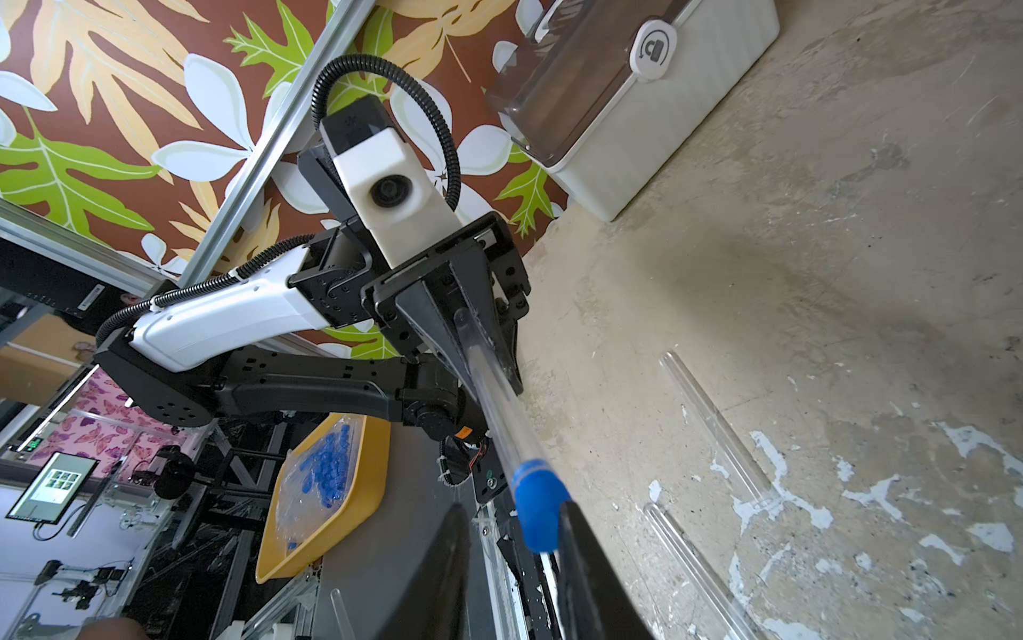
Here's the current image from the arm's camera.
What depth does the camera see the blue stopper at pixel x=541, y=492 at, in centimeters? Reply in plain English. The distance from the camera to the blue stopper at pixel x=541, y=492 is 9.6 centimeters.
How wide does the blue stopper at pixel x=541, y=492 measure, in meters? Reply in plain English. The real width of the blue stopper at pixel x=541, y=492 is roughly 0.014 meters.
